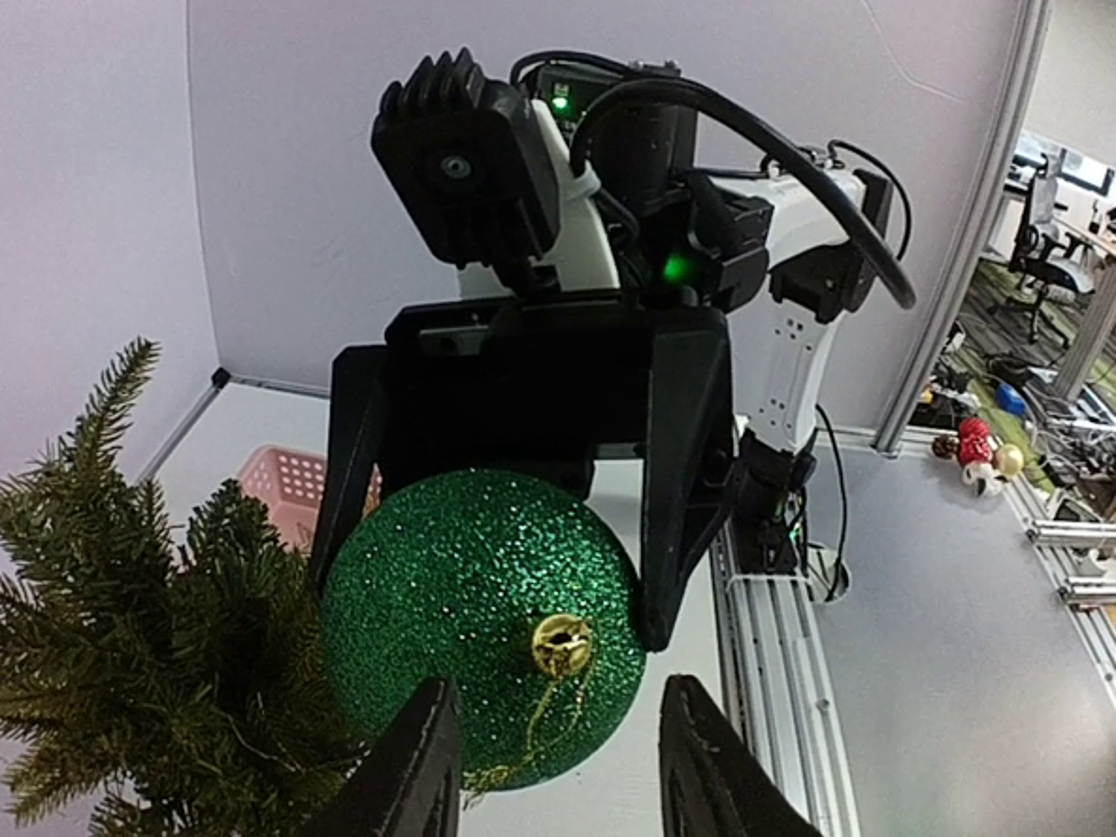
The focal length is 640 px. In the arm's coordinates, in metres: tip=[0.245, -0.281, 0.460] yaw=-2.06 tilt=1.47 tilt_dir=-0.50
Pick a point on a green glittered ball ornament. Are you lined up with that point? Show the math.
Green glittered ball ornament: at (474, 613)
Spot straight below the gripper: (551, 760)
Gap right in the picture ≈ -0.017 m
Gap up in the picture ≈ 0.018 m
Picture right, in the arm's axes = (cos(yaw), sin(yaw)) = (cos(-2.06), sin(-2.06)) = (-0.470, -0.883)
Picture up, in the arm's axes = (-sin(yaw), cos(yaw)) = (0.883, -0.470)
Move = gap right · picture right + gap up · picture up = -0.017 · (-0.470, -0.883) + 0.018 · (0.883, -0.470) = (0.024, 0.007) m
New position = tip + move = (0.245, -0.281) + (0.024, 0.007) = (0.269, -0.274) m
Length of the move = √(0.024² + 0.007²) = 0.025 m
Lined up (within 0.02 m)? 0.025 ≥ 0.02, so no
